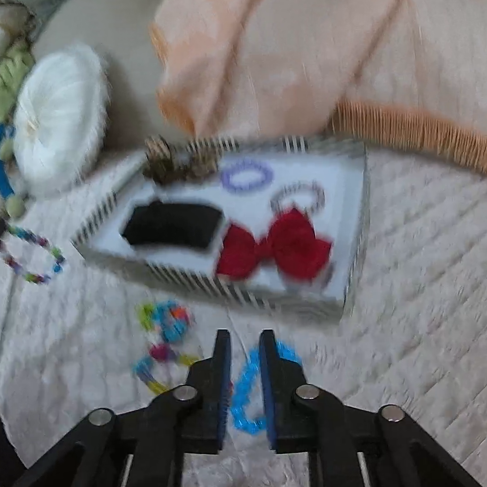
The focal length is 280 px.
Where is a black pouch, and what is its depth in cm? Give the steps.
Location: (156, 223)
Edge pixels: (171, 245), (173, 202)
Apparent size = √((173 − 171)² + (245 − 202)²) = 43 px
Physical size ≈ 4.7 cm
Distance = focal length × physical size ÷ apparent size = 280 × 4.7 ÷ 43 = 30.6 cm
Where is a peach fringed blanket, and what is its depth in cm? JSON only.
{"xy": [243, 37], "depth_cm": 30.6}
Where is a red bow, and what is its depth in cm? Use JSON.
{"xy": [300, 255], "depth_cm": 22.5}
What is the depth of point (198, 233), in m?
0.278
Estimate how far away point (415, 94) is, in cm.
24.4
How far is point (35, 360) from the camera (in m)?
0.248
